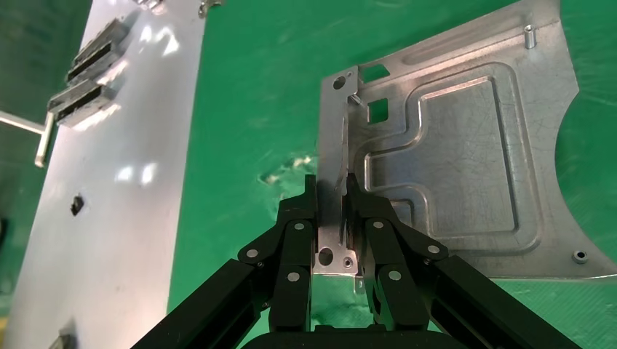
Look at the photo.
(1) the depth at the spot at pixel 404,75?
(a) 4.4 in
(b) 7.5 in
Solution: b
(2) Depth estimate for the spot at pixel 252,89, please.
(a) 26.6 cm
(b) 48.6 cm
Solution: a
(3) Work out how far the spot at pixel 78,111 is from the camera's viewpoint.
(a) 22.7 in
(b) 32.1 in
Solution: a
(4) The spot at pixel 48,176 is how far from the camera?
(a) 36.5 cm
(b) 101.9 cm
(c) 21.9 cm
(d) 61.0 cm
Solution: d
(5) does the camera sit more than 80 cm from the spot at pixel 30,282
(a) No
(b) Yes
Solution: a
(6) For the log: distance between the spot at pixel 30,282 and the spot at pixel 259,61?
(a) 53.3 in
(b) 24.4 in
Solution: b
